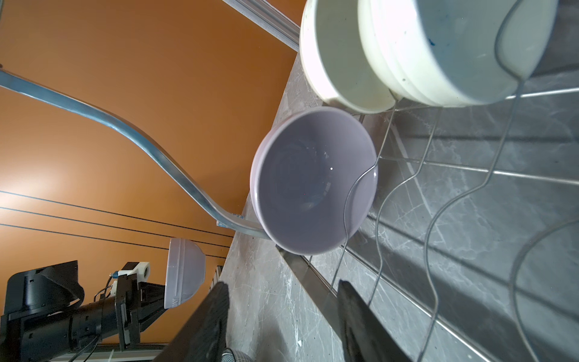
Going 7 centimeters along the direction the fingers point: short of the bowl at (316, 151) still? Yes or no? Yes.
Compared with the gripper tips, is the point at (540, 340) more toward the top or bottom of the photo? Bottom.
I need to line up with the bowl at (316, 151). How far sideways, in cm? Right 3.1 centimeters.
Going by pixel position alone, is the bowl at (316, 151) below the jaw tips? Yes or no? No.
